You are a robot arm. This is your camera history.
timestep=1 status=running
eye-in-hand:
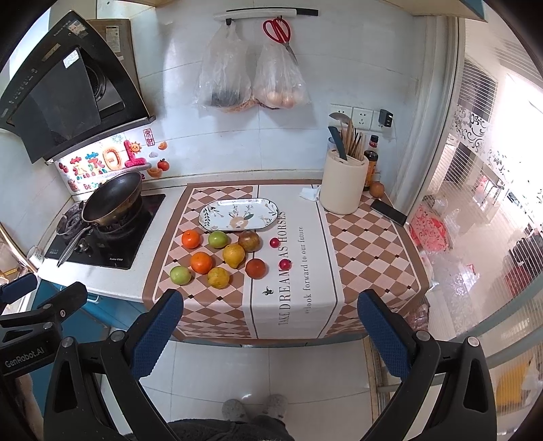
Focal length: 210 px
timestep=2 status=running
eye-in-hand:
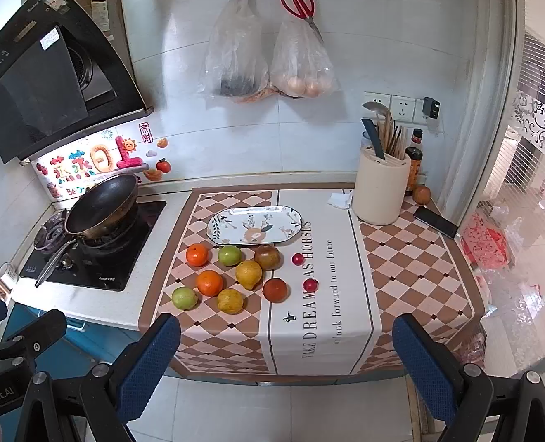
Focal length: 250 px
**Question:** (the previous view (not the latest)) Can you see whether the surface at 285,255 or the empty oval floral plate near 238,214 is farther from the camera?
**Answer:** The empty oval floral plate near 238,214 lies farther out.

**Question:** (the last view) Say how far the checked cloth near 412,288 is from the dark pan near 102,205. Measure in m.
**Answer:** Roughly 1.041 m in a straight line.

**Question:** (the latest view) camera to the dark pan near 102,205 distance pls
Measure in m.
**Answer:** 0.804 m.

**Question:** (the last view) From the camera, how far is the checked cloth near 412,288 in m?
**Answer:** I'd estimate 0.540 m.

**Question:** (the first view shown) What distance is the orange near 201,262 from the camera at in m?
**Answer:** That's 0.554 m.

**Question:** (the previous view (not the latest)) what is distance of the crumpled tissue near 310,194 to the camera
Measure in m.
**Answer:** Somewhere near 0.801 m.

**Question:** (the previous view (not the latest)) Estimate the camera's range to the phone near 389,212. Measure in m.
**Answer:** Roughly 0.724 m.

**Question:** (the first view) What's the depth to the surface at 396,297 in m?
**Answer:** 0.515 m, roughly.

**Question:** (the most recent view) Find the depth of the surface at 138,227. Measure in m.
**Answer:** About 0.808 m from the camera.

